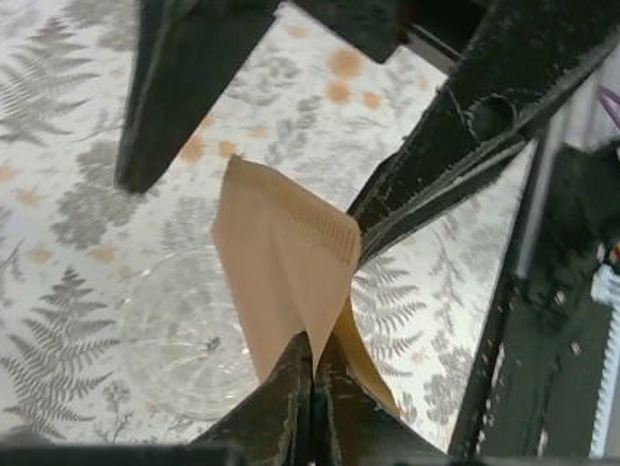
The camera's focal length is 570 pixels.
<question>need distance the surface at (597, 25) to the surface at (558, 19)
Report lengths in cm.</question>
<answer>0.6 centimeters</answer>
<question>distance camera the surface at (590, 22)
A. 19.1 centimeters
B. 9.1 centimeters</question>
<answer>B</answer>
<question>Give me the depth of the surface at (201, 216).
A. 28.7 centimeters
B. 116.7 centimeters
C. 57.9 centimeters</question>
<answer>C</answer>
